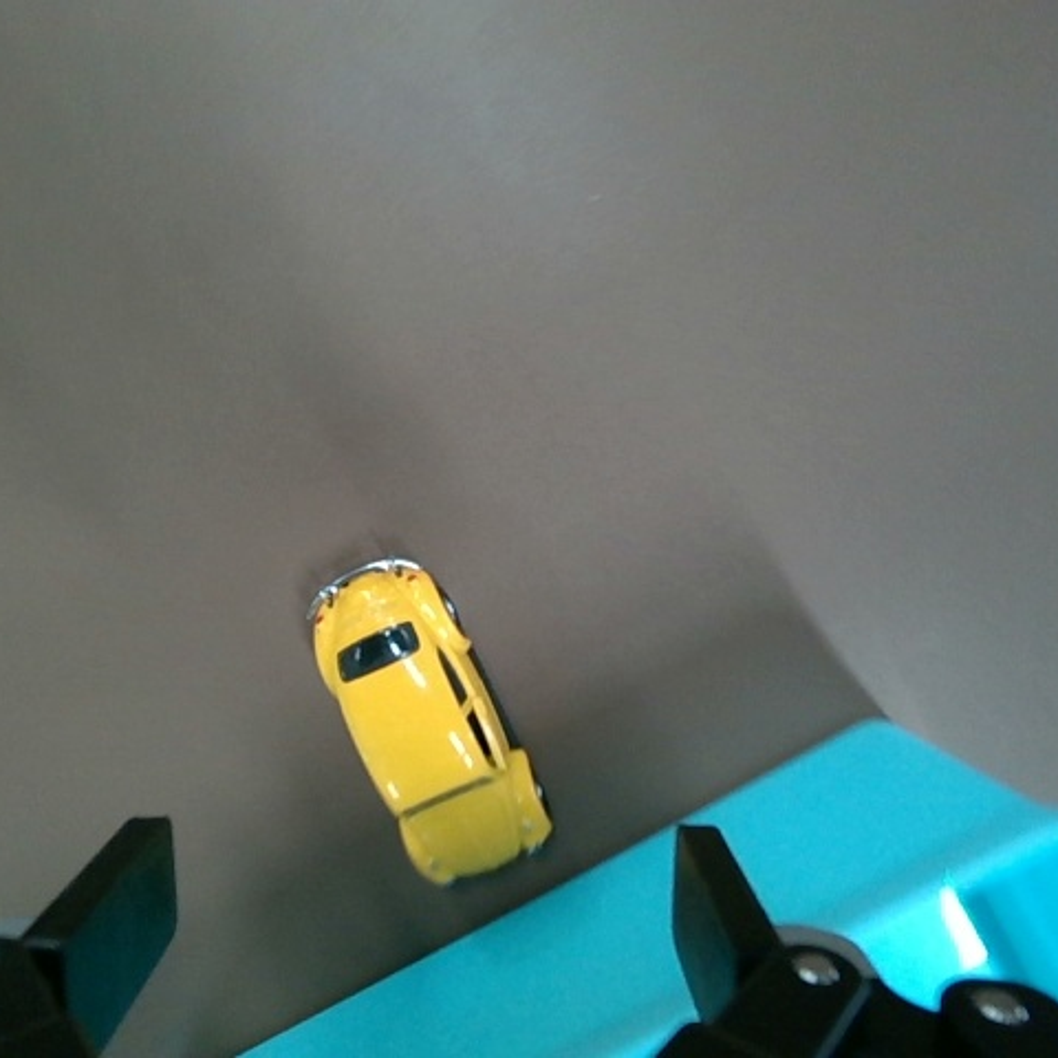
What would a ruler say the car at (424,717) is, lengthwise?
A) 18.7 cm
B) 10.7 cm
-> B
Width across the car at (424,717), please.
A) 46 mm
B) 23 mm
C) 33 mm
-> A
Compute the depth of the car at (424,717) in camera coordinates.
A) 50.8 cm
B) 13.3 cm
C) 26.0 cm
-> C
